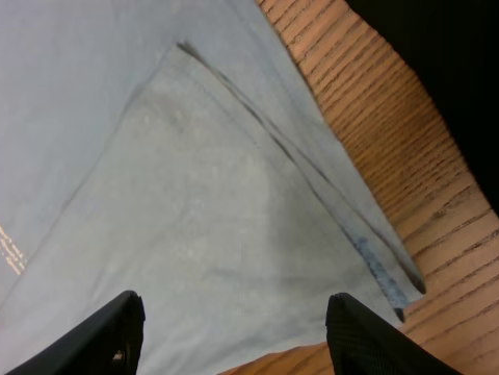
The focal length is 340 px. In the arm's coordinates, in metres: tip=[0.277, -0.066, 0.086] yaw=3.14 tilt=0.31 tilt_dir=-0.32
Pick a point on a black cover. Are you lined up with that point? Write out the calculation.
Black cover: at (484, 48)
Going straight down, the gripper lands at: (286, 196)
Error right in the image ≈ 0.076 m
Error up in the image ≈ 0.072 m
Image right, in the arm's axes = (cos(yaw), sin(yaw)) = (cos(3.14), sin(3.14)) = (-1.000, 0.002)
Image up, in the arm's axes = (-sin(yaw), cos(yaw)) = (-0.002, -1.000)
Move = error right · image right + error up · image up = 0.076 · (-1.000, 0.002) + 0.072 · (-0.002, -1.000) = (-0.076, -0.072) m
Goal = tip + move = (0.277, -0.066) + (-0.076, -0.072) = (0.201, -0.138) m
Distance to move = √((-0.076)² + (-0.072)²) = 0.105 m
Lined up (within 0.02 m)? 0.105 ≥ 0.02, so no
